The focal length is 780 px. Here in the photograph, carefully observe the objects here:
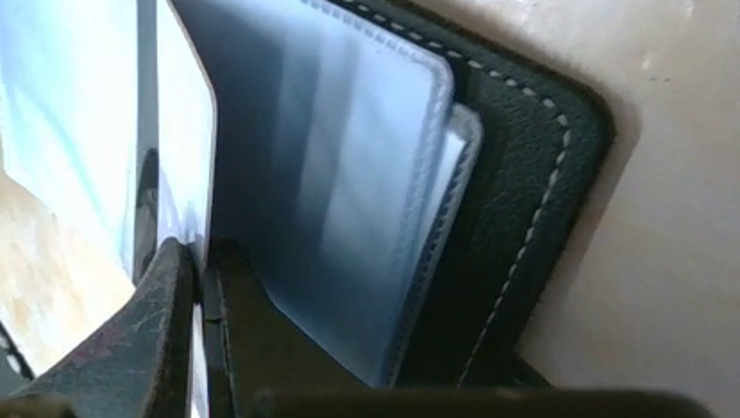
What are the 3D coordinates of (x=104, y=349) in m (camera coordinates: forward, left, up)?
(0.088, 0.031, -0.017)

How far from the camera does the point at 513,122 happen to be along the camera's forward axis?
0.319 ft

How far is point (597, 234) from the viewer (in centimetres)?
9.9

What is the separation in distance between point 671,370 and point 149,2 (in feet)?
0.324

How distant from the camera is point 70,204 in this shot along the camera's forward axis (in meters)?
0.185

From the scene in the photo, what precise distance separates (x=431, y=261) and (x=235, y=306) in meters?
0.028

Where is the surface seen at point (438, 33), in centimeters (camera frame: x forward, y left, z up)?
(10.1, -0.9, 2.3)

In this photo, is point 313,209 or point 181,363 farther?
point 313,209

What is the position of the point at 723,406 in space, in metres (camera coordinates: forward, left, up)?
(0.096, -0.039, -0.022)

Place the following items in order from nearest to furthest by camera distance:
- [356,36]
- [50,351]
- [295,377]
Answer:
[295,377] → [356,36] → [50,351]

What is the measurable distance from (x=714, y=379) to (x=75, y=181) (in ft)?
0.456

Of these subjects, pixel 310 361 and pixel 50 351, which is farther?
pixel 50 351

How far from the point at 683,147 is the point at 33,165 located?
0.524 feet

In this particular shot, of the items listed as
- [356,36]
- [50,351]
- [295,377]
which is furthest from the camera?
[50,351]

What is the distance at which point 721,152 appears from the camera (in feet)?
0.282

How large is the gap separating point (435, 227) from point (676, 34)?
3.9cm

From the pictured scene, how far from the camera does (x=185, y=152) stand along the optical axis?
0.427 ft

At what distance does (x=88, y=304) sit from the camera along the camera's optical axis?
237 millimetres

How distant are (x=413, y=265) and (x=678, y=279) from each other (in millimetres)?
34

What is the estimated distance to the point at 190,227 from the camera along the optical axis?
13.4 cm

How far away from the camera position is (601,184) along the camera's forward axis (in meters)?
0.097

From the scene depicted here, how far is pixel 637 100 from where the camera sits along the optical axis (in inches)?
3.54

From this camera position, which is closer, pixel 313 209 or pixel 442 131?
pixel 442 131
